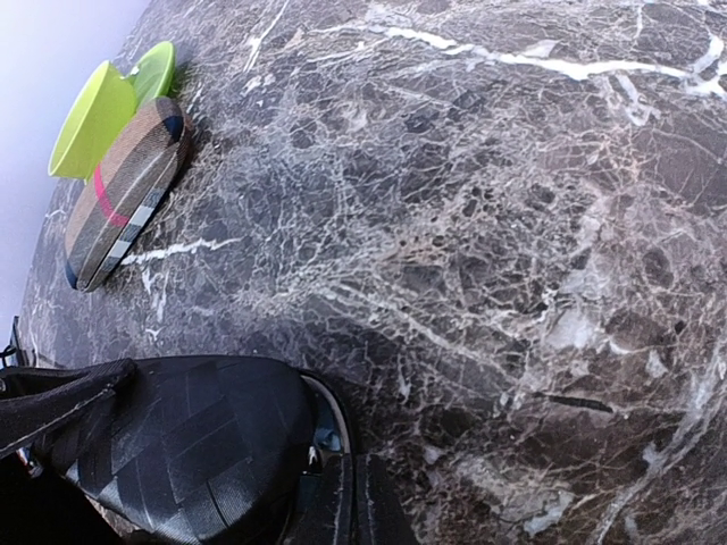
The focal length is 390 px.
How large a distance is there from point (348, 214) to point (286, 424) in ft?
0.26

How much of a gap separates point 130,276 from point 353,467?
21.1cm

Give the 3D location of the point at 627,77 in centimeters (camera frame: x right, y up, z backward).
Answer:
(8.7, 6.2, -9.2)

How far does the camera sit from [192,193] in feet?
0.67

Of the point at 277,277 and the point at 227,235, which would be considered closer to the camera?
the point at 277,277

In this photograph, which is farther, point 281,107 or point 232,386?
point 281,107

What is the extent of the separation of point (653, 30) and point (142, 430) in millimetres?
206

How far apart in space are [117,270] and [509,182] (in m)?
0.25

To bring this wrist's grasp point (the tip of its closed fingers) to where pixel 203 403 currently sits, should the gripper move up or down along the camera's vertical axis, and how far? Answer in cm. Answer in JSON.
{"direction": "up", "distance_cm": 1.8}

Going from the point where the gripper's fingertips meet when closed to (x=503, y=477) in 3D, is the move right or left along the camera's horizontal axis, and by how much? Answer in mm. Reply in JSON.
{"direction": "right", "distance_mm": 40}

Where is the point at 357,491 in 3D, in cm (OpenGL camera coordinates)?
(0.1, -4.7, -7.5)

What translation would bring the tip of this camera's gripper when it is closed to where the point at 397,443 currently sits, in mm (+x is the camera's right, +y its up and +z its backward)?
(13, 1, -14)

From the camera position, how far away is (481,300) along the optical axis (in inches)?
4.15

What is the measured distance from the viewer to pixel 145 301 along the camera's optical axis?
0.680ft

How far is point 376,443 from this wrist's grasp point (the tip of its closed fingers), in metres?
0.02

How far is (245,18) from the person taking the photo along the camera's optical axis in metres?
0.24

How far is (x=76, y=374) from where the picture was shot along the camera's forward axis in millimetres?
113

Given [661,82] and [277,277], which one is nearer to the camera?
[661,82]

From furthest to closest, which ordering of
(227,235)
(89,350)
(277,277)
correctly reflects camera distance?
1. (89,350)
2. (227,235)
3. (277,277)

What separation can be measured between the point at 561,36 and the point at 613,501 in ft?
0.48

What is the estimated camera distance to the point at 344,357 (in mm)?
125

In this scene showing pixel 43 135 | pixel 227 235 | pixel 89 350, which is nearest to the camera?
pixel 227 235

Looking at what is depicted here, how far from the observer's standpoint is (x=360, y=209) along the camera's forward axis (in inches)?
5.36

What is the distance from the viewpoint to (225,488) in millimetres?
77

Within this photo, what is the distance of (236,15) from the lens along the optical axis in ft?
0.82

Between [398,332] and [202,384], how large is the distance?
59 millimetres

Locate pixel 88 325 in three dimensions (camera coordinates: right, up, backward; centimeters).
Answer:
(-21.0, -4.1, -25.8)
